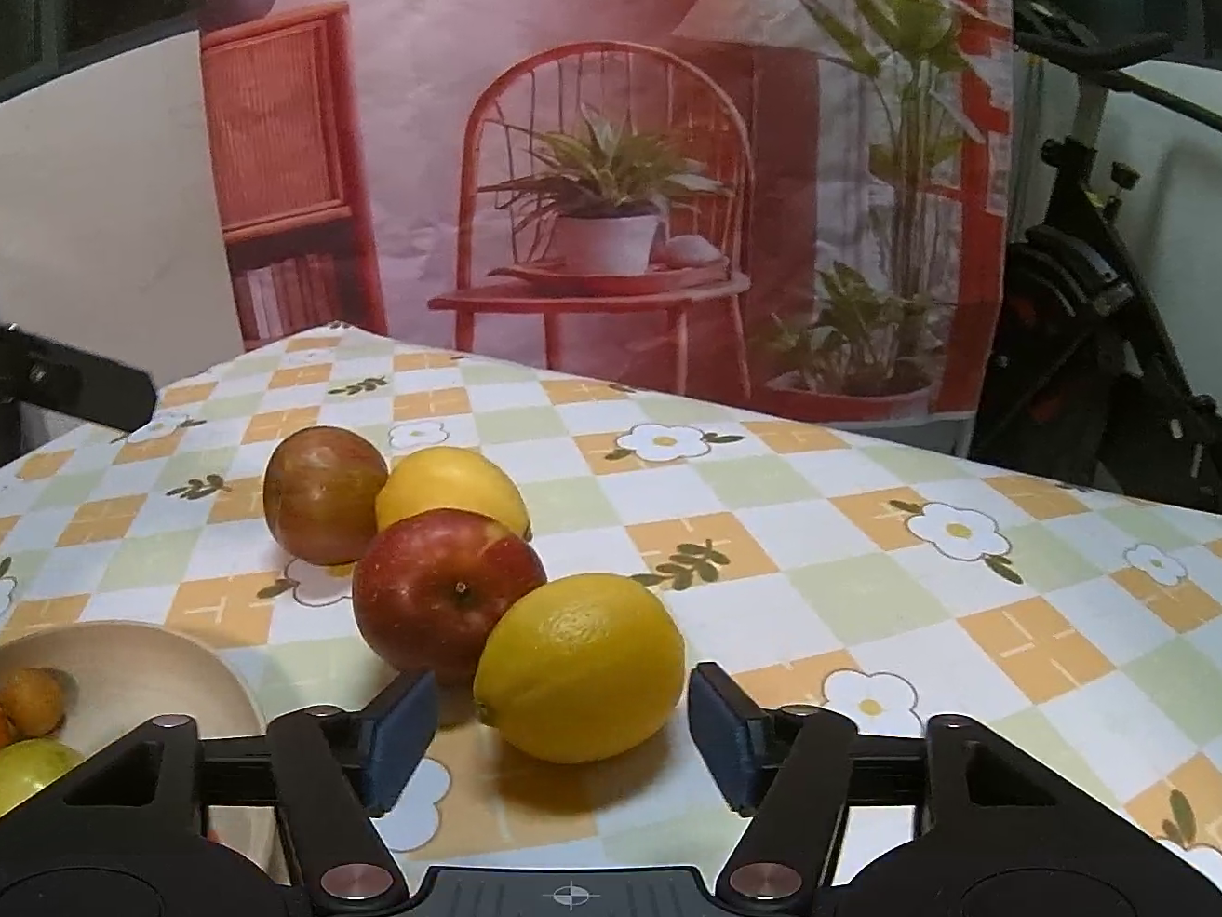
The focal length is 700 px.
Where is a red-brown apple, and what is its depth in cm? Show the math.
Location: (432, 585)
Endpoints: (384, 659), (490, 519)
Size in the image = sqrt((490 - 384)^2 + (659 - 519)^2) = 176 px
Real size: about 5.9 cm
Distance from the camera = focal length * real size / size in the image = 700 * 5.9 / 176 = 23.5 cm
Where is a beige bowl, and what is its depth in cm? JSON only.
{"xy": [127, 672], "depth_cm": 22.9}
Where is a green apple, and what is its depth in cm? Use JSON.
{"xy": [23, 769], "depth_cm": 14.8}
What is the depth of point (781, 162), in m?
0.88
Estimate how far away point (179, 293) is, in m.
1.11
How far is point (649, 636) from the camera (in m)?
0.19
